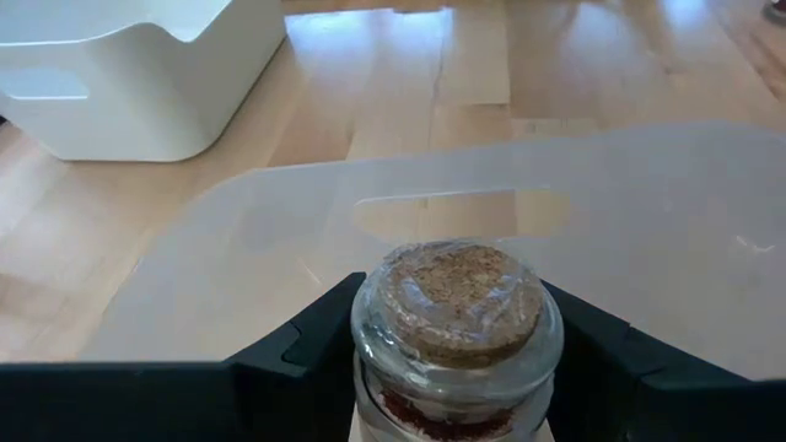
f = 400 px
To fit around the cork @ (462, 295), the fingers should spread 0.029 m.
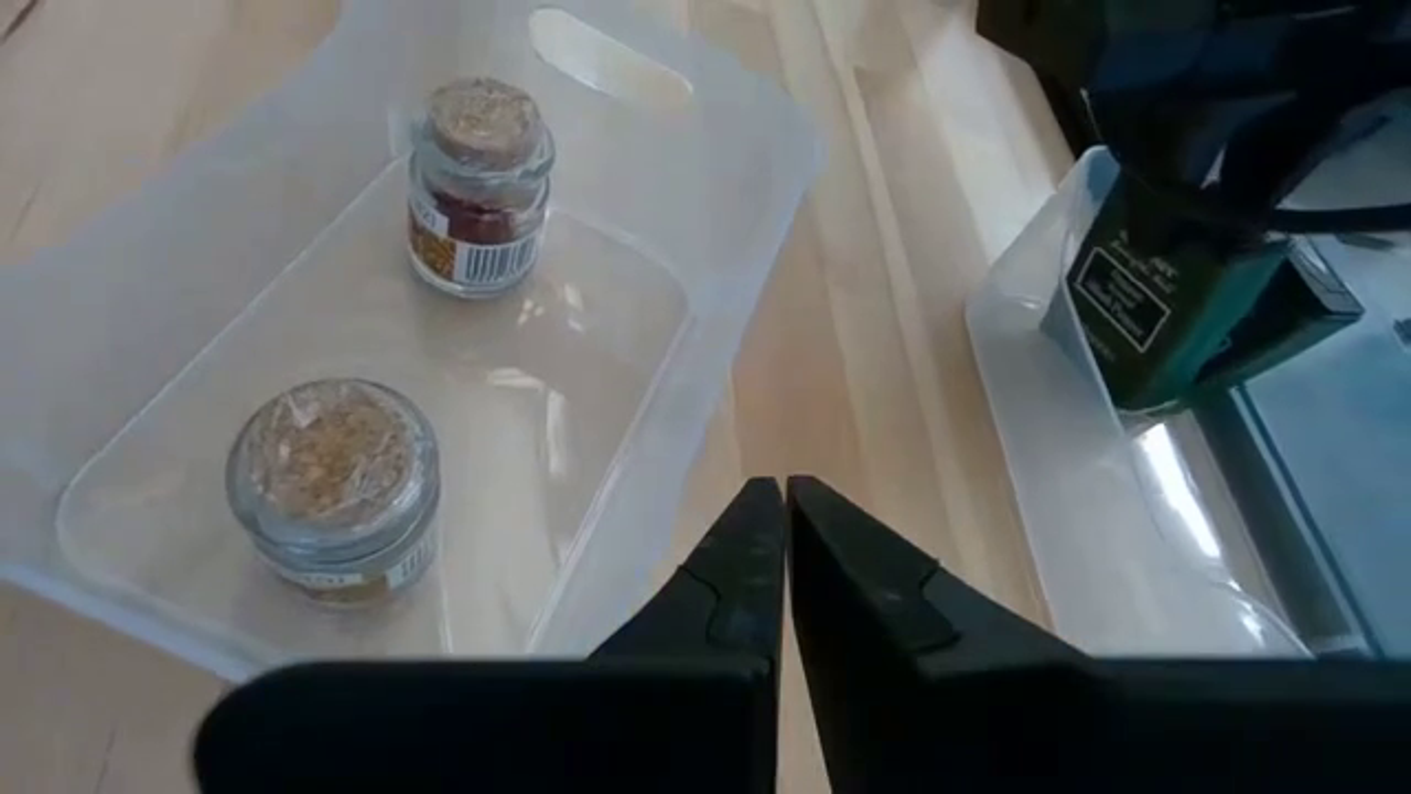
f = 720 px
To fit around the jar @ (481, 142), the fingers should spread 0.039 m.
